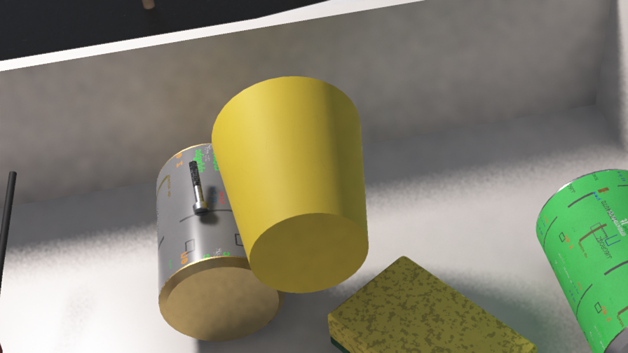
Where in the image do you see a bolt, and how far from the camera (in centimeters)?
(200, 204), 50.1 centimeters

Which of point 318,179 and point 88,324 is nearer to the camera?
point 318,179

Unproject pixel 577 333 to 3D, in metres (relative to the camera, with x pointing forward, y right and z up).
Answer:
(0.510, 0.156, -0.093)

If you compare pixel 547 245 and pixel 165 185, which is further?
pixel 165 185

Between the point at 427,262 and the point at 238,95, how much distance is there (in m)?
0.172

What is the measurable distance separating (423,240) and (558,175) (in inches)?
4.47

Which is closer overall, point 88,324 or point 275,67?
point 88,324

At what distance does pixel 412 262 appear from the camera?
1.732ft

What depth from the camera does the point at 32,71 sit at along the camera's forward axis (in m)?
0.570

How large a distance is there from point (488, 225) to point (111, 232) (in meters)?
0.264

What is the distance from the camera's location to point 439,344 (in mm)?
482

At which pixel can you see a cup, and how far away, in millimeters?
(295, 181), 439 millimeters

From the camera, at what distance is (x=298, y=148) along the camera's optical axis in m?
0.453

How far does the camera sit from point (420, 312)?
1.639 ft

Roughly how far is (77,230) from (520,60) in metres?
0.342

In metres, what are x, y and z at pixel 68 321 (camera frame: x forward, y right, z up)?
(0.555, -0.158, -0.093)

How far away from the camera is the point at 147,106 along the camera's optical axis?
60.2cm

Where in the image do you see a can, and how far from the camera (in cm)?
[205, 257], 48.3 cm

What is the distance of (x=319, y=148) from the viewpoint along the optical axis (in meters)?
0.455

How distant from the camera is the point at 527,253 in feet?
1.834
